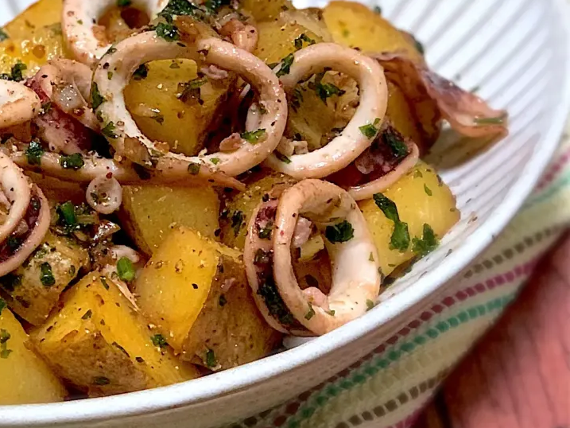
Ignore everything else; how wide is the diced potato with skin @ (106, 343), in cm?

2.3

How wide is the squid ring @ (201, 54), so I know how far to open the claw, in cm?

4.6

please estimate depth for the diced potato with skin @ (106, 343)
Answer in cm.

33.9

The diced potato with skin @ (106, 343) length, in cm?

3.3

